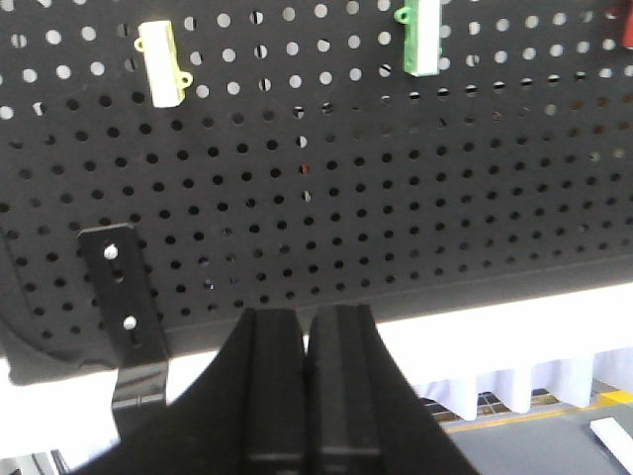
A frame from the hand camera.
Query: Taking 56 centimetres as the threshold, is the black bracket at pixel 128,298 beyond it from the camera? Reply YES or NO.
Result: NO
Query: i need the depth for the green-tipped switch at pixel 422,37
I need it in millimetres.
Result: approx. 241 millimetres
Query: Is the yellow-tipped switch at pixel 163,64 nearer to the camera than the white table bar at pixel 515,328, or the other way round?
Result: the yellow-tipped switch
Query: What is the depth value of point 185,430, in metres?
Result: approx. 0.067 metres
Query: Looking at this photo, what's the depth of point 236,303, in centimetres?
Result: approx. 30.3 centimetres
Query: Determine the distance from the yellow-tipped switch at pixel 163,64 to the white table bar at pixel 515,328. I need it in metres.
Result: approx. 0.260 metres
